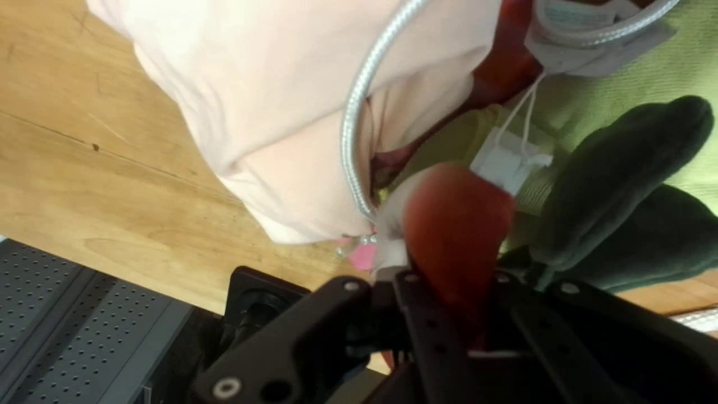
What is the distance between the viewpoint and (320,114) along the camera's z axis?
6.59 inches

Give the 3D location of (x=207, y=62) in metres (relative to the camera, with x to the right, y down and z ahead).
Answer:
(-0.067, -0.062, 0.179)

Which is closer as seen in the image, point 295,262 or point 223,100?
point 223,100

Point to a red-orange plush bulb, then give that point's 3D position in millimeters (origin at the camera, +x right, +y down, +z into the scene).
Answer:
(457, 213), at (31, 3, 132)

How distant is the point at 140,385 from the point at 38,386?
0.181 metres

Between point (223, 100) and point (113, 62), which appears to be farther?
point (113, 62)

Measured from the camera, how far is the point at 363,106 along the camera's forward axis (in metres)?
0.165

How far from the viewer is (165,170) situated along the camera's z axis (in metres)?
0.315

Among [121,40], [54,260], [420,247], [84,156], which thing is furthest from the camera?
[54,260]

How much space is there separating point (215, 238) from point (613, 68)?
0.987 feet

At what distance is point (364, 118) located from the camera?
0.555 feet

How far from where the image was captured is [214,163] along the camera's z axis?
8.63 inches

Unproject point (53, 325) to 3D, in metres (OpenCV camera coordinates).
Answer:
(-0.616, 0.243, 0.824)

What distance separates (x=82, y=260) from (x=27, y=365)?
562mm

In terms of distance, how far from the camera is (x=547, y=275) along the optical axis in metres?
0.135

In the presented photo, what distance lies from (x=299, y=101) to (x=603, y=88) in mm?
146

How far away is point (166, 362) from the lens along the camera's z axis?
101.8cm

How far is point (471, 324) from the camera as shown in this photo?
0.117 metres
